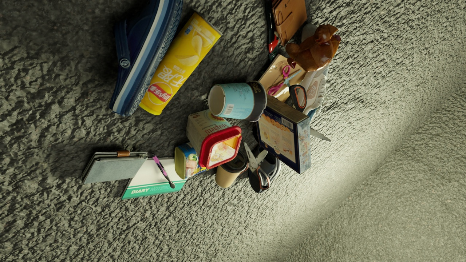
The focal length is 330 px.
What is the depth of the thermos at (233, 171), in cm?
108.2
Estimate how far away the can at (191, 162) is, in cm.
92.5
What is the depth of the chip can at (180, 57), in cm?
67.1
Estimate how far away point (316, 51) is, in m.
0.80
